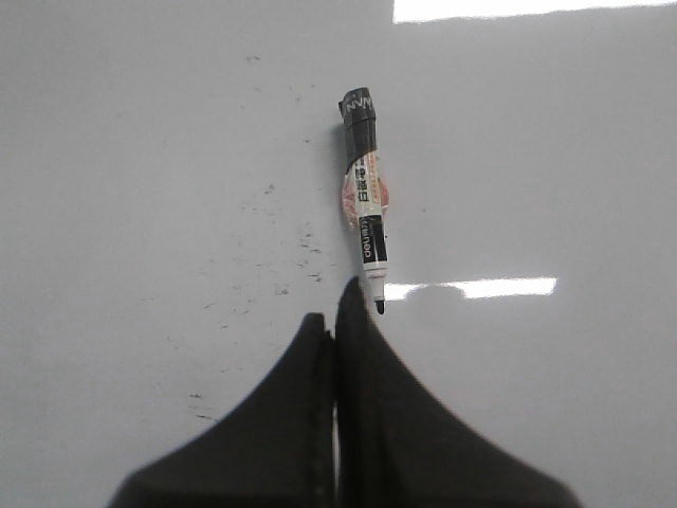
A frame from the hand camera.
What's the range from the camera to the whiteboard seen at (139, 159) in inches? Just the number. 13
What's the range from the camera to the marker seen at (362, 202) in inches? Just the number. 12
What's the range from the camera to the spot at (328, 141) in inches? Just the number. 14
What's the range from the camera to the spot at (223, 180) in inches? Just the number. 13
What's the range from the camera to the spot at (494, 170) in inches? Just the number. 13
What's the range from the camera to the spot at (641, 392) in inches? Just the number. 12
